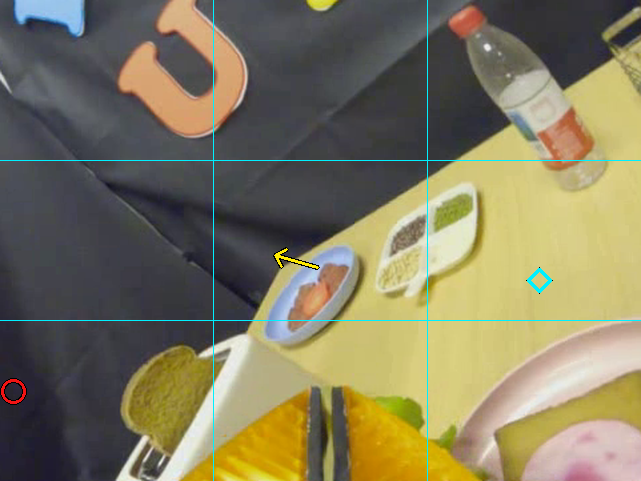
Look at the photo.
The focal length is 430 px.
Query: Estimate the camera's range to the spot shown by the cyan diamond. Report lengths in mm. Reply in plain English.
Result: The camera is 369 millimeters from the spot shown by the cyan diamond.
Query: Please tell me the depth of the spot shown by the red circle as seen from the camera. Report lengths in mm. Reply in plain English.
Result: Maybe 734 millimeters.
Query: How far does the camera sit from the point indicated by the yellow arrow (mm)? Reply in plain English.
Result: Roughly 1081 millimeters from the viewpoint.
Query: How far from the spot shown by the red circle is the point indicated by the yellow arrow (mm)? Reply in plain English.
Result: 785 millimeters or so.
